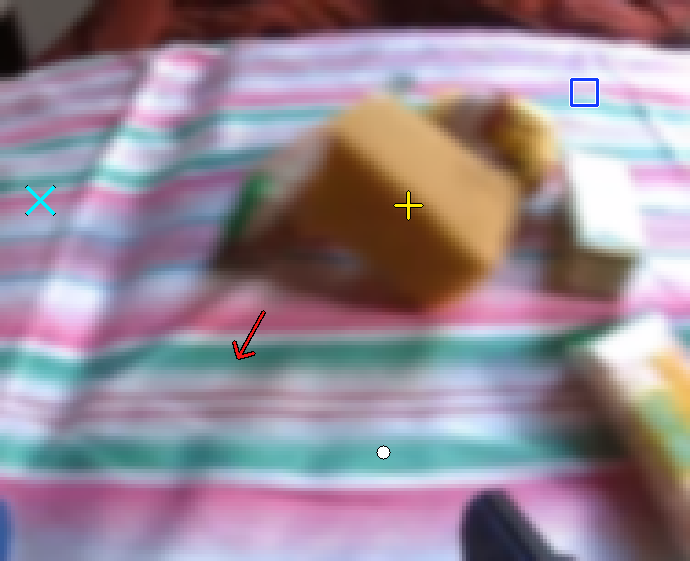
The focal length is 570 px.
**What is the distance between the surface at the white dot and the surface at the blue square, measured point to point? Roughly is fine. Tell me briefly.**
Somewhere around 255 millimeters.

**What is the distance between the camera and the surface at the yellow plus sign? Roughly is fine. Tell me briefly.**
203 millimeters, roughly.

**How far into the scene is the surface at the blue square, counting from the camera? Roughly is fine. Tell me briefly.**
About 318 millimeters.

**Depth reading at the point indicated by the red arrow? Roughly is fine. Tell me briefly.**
Roughly 218 millimeters from the viewpoint.

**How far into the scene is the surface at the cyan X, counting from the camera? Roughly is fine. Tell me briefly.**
Looks like 293 millimeters.

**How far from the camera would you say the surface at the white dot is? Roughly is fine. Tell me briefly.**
It's roughly 191 millimeters from the lens.

